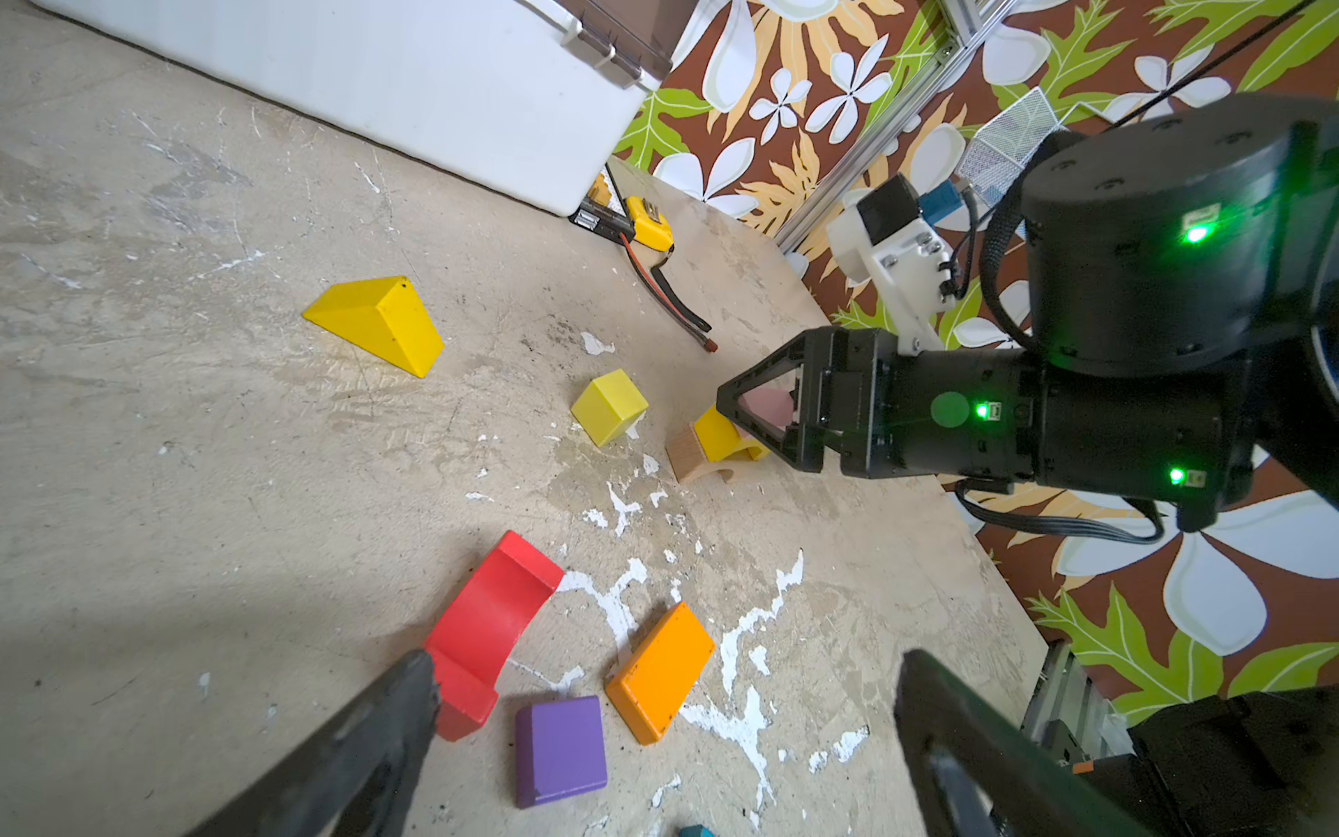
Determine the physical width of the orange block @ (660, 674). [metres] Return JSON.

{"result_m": 0.03}

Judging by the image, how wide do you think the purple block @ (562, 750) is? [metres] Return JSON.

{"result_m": 0.03}

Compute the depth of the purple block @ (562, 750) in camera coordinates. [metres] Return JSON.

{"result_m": 0.18}

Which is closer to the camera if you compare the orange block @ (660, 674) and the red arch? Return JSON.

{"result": "red arch"}

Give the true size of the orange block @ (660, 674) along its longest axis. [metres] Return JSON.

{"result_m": 0.06}

